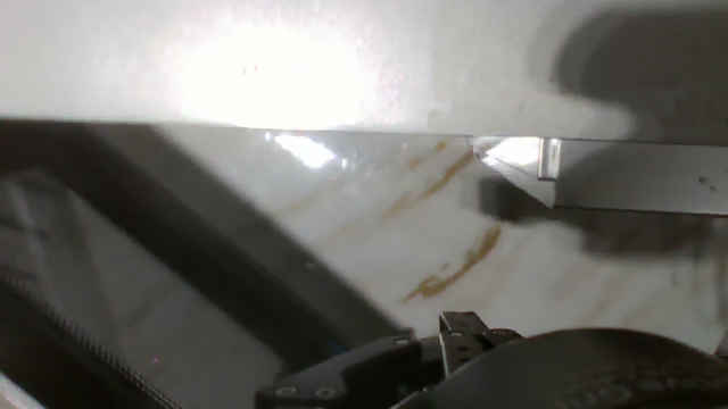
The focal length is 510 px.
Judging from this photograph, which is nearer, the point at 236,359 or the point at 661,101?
the point at 661,101

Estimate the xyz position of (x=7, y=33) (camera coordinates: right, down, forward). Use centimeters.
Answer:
(-12.9, -6.1, 18.1)

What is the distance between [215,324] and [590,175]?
1.324 ft

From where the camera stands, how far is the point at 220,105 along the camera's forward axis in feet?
0.59

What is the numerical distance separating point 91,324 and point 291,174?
0.807 ft

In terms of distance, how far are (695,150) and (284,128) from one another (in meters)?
0.14

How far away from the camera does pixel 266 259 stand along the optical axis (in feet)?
1.56

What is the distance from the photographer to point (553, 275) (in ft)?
1.50

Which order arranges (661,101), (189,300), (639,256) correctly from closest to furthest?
(661,101) → (639,256) → (189,300)

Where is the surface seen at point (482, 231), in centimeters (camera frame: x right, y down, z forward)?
(9.9, 2.2, 45.6)

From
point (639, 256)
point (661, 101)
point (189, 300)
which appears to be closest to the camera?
point (661, 101)

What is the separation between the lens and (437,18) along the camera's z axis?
168 millimetres

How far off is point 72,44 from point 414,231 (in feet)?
1.06

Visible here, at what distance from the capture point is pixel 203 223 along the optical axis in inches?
18.65

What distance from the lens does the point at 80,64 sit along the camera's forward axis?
18.1 cm

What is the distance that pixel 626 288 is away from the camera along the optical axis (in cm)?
45.5

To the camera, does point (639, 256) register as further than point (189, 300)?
No

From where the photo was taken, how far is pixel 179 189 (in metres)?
0.47

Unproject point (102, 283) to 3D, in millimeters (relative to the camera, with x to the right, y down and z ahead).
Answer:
(-254, 73, 490)

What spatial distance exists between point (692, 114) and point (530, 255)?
0.30 metres

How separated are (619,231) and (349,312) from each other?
9.81 inches

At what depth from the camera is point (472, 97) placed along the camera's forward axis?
0.566ft
